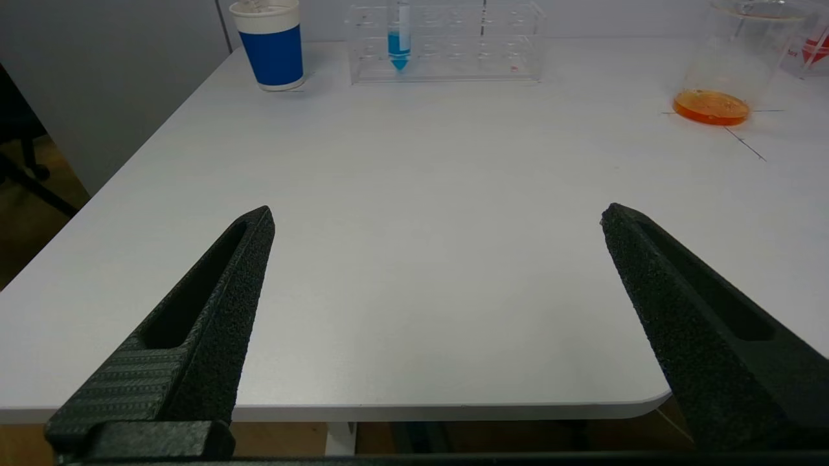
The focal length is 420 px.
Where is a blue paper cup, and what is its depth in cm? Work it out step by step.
Pixel: (269, 26)
Opposite edges: (244, 47), (300, 43)
Apparent size = sqrt((300 - 244)^2 + (47 - 43)^2) = 56 px
Real size: about 6.5 cm
Depth = focal length * real size / apparent size = 420 * 6.5 / 56 = 48.8 cm
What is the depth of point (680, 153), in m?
0.392
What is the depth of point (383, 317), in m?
0.261
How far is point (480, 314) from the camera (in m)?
0.262
